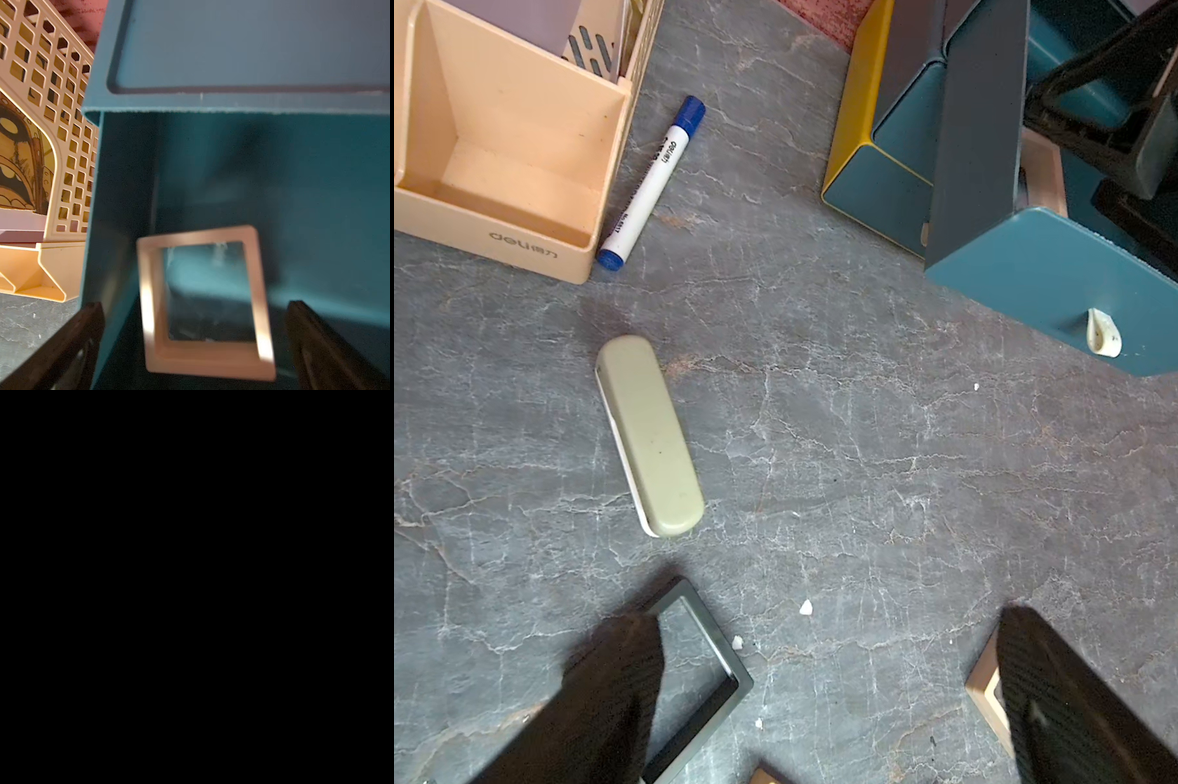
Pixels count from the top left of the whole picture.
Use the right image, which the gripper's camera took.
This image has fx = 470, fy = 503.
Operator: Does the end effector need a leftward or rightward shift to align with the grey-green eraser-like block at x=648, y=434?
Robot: left
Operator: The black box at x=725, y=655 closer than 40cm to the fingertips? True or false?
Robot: true
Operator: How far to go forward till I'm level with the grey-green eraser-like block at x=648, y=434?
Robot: ~14.7cm
